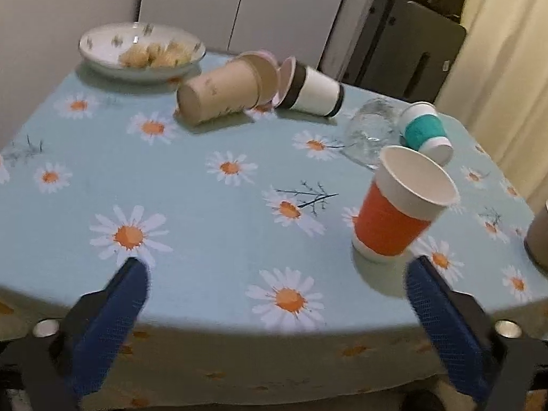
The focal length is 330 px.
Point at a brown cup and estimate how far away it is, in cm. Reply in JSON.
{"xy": [222, 91], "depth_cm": 37.4}
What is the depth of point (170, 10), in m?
1.501
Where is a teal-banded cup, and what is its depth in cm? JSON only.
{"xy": [421, 127], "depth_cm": 46.7}
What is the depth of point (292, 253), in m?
0.276
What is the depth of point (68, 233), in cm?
21.9
